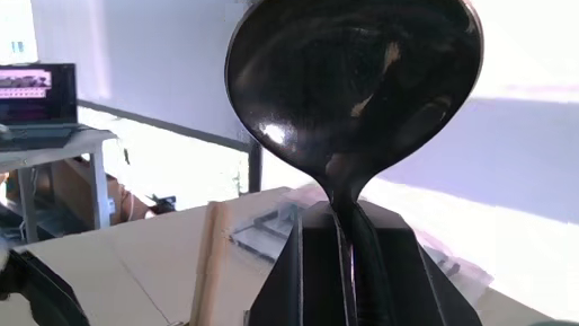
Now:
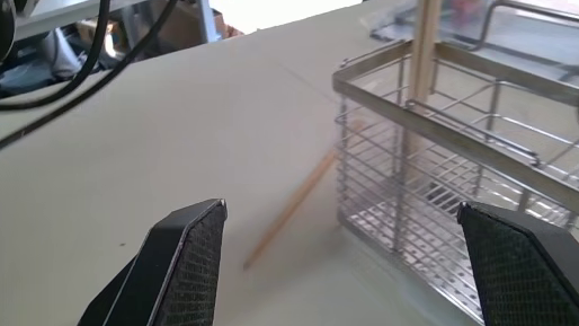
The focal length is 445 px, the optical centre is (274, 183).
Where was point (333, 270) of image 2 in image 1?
out of view
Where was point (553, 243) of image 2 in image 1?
on the gripper
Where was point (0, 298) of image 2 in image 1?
out of view
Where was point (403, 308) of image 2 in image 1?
out of view
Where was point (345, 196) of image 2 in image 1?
out of view
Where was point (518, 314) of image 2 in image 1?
on the gripper
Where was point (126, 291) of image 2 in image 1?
on the gripper
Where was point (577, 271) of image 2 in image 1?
on the gripper
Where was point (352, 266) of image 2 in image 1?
out of view
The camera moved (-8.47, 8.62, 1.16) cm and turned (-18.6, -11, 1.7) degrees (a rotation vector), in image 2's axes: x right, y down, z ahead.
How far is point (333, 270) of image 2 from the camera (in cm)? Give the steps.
Match in image 1: out of view, so can't triangulate
Depth by eye ≈ 34.5 cm
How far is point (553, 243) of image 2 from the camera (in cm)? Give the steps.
Match in image 1: it moves with the camera, so can't triangulate
Depth by eye ≈ 7.4 cm
